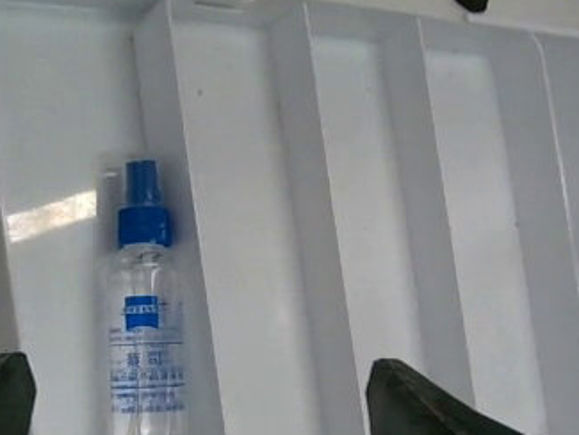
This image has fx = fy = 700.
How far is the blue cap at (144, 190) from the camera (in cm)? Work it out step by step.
True size ≈ 3.6 cm
Edges: (144, 159), (144, 241)
Size in pixels = 241 - 159 = 82 px
Distance from the camera = focal length · true size / size in pixels = 700 · 3.6 / 82 = 30.7 cm
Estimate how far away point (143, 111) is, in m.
0.326
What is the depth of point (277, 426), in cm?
34.7
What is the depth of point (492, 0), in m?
0.478
